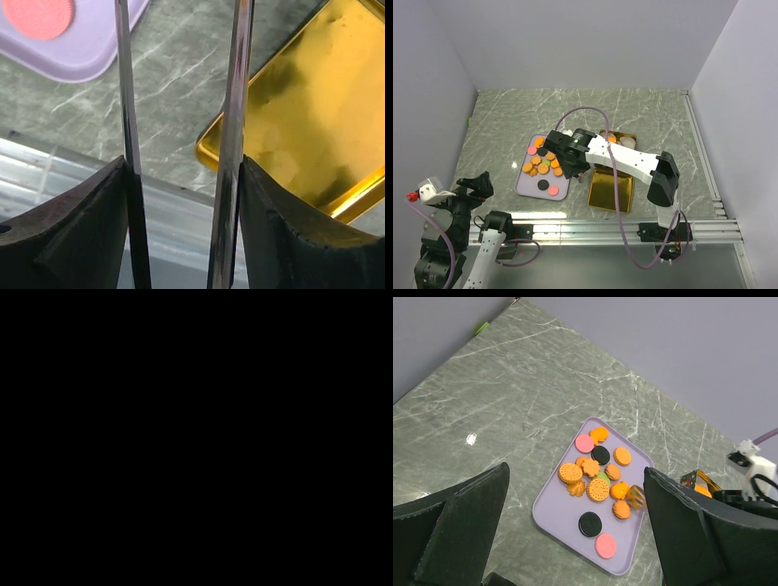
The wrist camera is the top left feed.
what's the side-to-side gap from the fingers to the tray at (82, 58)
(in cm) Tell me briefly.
About 7.9 cm left.
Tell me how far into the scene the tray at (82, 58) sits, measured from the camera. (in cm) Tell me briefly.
Roughly 26.4 cm from the viewpoint.
